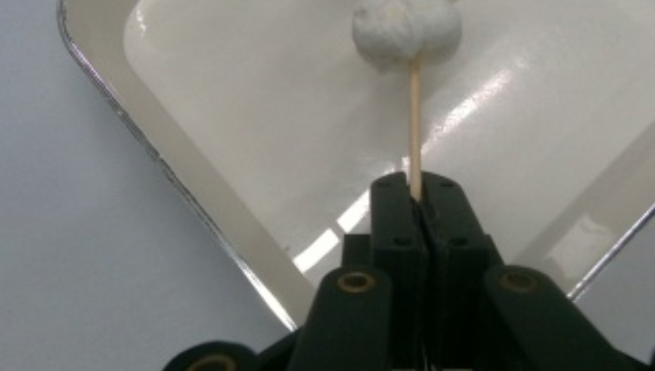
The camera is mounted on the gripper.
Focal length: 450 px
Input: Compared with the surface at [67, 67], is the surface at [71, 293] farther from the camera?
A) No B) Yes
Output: A
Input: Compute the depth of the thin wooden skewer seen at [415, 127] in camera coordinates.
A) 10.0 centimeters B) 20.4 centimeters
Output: A
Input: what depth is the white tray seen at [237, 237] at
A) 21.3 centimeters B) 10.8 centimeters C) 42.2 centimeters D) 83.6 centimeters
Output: B
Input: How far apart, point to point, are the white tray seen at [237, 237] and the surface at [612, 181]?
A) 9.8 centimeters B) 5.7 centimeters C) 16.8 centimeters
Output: A
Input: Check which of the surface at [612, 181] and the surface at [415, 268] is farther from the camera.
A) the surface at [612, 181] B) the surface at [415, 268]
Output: A
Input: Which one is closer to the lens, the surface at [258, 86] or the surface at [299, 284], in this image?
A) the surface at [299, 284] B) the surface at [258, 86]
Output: A
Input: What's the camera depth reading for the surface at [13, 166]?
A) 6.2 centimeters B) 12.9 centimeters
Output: B
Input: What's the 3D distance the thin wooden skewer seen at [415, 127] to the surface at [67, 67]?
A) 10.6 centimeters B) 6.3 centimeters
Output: A
